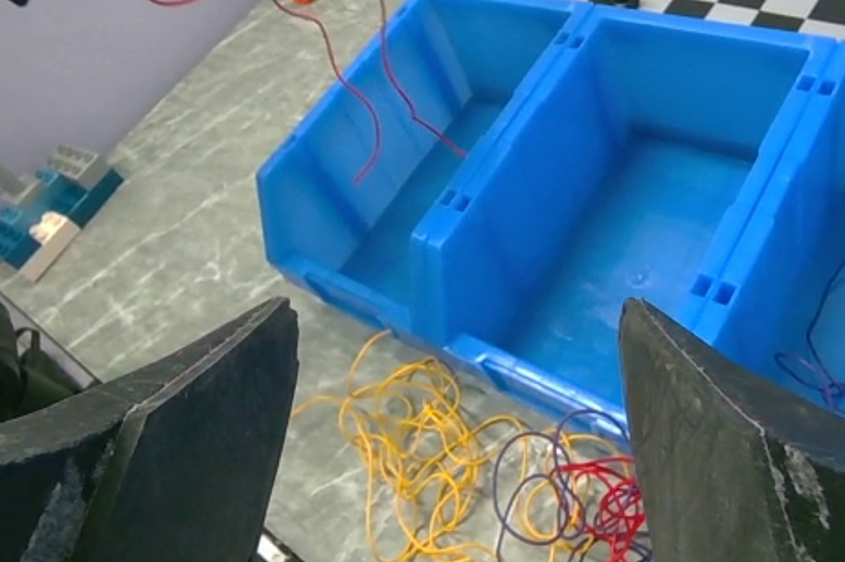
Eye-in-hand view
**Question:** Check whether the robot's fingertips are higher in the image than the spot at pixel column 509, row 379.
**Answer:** Yes.

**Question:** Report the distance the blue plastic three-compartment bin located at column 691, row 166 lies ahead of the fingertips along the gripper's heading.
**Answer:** About 27.8 centimeters.

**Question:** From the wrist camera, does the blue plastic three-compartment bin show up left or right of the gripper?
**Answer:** Right.

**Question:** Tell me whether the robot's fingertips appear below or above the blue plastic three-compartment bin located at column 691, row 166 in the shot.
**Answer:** Below.

